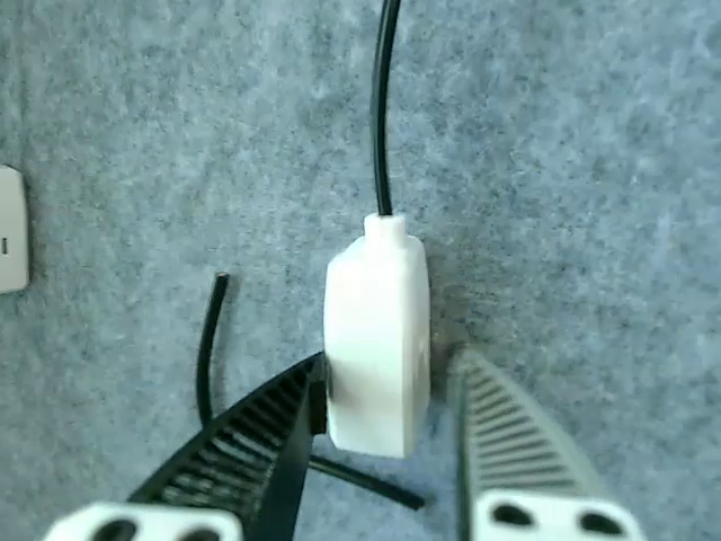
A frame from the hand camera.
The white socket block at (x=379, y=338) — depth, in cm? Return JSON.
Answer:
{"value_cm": 11.5}
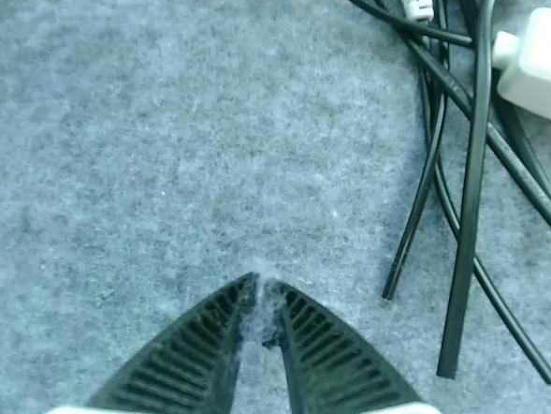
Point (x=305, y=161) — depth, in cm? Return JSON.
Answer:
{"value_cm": 15.2}
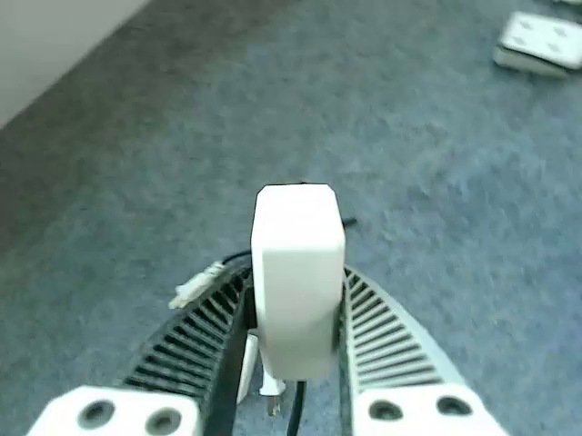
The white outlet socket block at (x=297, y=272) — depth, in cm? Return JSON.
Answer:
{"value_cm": 10.8}
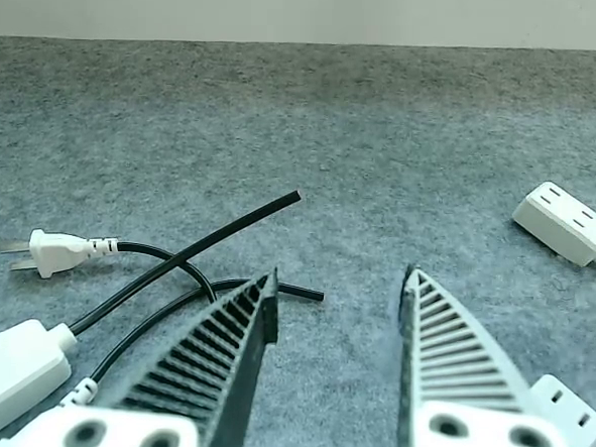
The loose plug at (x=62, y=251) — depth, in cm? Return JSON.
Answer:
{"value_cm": 22.8}
